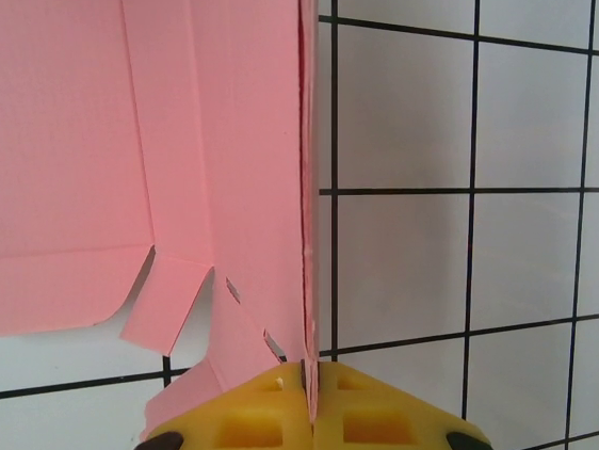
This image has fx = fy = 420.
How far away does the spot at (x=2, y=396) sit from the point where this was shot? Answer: Roughly 21.0 centimeters
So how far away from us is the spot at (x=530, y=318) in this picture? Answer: Roughly 30.7 centimeters
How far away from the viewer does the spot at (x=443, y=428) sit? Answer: Roughly 6.2 centimeters
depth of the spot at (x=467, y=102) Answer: Roughly 27.6 centimeters
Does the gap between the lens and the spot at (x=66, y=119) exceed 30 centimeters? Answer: No
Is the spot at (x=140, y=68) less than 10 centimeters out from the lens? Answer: No
